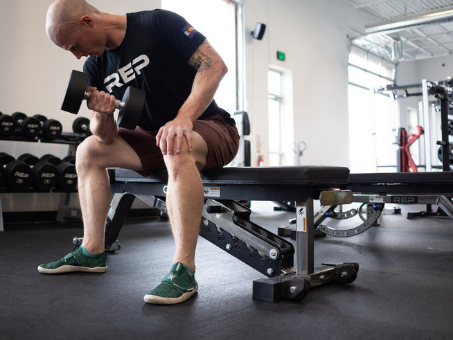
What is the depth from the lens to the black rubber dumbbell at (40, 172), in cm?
362.7
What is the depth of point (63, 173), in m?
3.742
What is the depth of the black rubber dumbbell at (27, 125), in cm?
375.6
